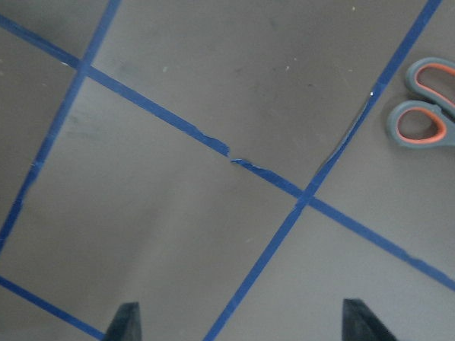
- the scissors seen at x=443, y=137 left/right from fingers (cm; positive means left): -18
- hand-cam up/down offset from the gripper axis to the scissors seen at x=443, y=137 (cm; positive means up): 8
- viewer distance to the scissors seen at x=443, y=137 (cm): 30
